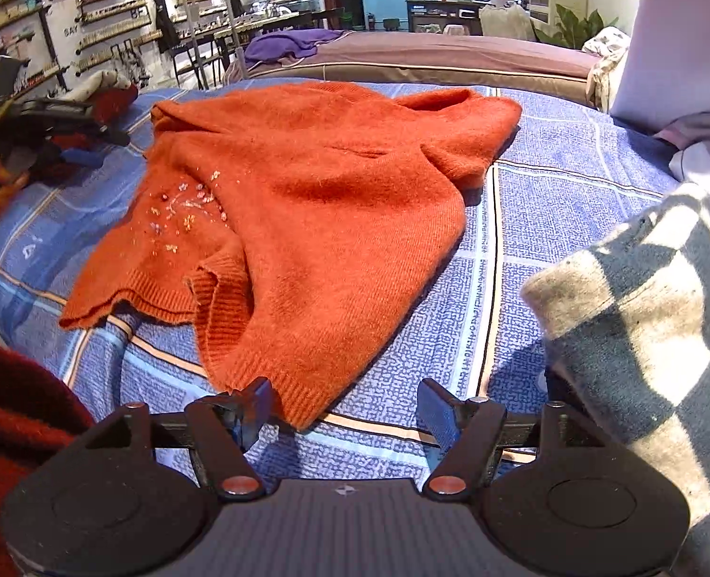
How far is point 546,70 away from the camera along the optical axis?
0.79 meters

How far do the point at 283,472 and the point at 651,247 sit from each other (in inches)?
7.80

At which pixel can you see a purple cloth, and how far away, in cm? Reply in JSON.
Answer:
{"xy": [289, 38], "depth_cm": 94.9}

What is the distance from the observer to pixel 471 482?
0.06m

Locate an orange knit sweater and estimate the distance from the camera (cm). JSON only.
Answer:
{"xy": [327, 200], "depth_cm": 28.9}

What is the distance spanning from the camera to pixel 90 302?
9.64 inches

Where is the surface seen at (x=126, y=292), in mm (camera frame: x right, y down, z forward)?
(-179, 2, 235)

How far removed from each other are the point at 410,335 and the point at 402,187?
0.414ft

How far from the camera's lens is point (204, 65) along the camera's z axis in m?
3.22

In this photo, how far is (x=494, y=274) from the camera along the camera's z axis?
236 millimetres

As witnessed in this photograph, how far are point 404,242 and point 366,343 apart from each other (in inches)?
3.41

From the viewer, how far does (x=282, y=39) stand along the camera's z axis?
94.8cm

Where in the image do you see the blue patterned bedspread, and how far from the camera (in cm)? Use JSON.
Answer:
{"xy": [559, 186], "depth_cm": 30.1}

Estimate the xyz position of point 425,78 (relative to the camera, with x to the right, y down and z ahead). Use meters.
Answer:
(0.201, -0.600, 0.868)

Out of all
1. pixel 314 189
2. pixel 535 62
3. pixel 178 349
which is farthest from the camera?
pixel 535 62

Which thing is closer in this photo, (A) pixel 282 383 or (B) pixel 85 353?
(A) pixel 282 383

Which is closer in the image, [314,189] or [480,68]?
[314,189]

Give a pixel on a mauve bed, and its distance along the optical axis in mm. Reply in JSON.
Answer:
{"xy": [441, 58], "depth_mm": 859}

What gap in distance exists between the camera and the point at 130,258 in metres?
0.27

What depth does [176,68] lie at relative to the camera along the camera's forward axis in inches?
123.11

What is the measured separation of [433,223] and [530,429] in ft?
0.64
